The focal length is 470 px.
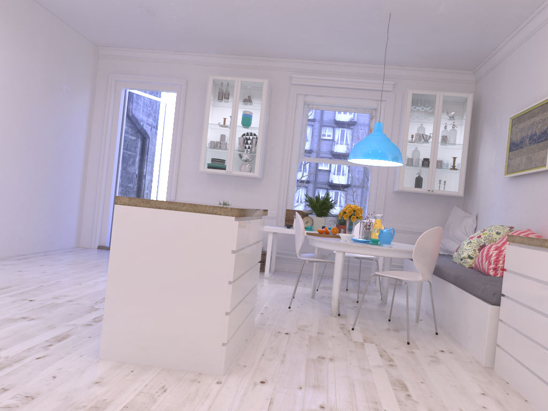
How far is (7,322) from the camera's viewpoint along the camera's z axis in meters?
2.90

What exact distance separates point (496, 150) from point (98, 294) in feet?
14.4

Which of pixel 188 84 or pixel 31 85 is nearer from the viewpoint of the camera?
pixel 31 85

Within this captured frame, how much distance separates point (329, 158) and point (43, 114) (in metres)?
3.75

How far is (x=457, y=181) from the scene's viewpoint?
6006 mm

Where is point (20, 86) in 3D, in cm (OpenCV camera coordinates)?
(-284, -133, 530)

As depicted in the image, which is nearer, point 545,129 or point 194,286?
point 194,286

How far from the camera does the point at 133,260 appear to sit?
2431 mm

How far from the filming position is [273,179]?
262 inches

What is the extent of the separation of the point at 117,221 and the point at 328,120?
4.75 metres

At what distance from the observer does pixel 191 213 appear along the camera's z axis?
94.5 inches

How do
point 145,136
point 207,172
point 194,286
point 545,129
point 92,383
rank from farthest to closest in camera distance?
1. point 145,136
2. point 207,172
3. point 545,129
4. point 194,286
5. point 92,383

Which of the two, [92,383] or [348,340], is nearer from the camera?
[92,383]

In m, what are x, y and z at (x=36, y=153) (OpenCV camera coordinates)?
(-2.86, -0.63, 5.72)

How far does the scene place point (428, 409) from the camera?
2216 mm

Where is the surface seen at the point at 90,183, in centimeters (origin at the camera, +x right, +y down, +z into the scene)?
(-268, -33, 695)

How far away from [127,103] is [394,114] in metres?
3.95

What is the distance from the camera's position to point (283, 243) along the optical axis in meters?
6.63

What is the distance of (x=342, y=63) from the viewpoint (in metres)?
6.51

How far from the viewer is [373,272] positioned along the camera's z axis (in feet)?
20.2

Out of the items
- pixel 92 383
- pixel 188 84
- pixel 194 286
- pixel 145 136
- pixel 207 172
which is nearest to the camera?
pixel 92 383

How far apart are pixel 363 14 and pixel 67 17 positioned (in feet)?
11.9

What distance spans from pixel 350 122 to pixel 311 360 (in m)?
4.53
